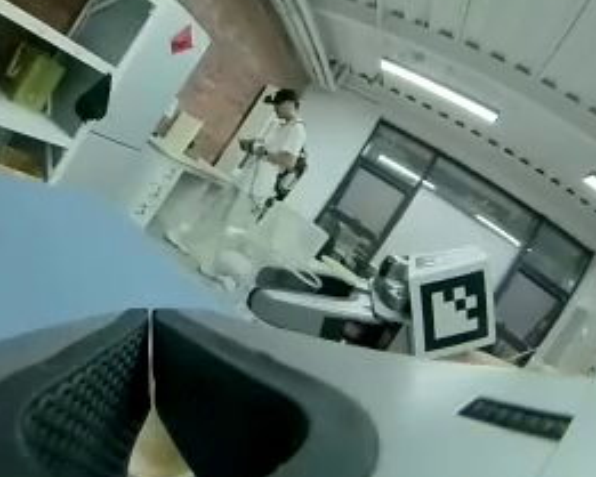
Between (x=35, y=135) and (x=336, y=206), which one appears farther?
(x=336, y=206)

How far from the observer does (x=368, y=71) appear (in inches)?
175.53

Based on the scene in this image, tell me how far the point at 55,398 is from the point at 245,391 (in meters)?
0.043

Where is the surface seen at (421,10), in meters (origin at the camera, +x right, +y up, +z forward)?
(1.194, 1.796, 2.687)

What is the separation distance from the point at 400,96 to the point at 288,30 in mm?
1968

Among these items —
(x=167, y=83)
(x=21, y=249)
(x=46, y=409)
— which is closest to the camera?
(x=46, y=409)

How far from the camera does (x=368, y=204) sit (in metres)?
5.042

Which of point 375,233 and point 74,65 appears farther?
point 375,233

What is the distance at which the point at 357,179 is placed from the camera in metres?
5.046

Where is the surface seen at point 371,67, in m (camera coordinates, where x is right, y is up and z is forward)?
(1.041, 2.062, 4.257)

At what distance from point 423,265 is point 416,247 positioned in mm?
4813

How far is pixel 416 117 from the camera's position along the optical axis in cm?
478.4

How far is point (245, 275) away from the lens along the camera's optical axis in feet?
7.202

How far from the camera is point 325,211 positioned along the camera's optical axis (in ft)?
16.784

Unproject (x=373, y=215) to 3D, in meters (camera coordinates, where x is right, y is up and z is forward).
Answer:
(1.020, 0.289, 5.040)

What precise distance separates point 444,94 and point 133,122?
2.766m

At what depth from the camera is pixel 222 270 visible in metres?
2.203

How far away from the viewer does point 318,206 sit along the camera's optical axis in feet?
16.446

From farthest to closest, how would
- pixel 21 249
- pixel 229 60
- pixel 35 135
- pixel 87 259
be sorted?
pixel 229 60 → pixel 35 135 → pixel 87 259 → pixel 21 249

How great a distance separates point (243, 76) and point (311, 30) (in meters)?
0.847

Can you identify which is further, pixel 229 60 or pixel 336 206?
pixel 336 206

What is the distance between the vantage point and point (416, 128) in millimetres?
4783

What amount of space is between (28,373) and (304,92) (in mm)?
5339
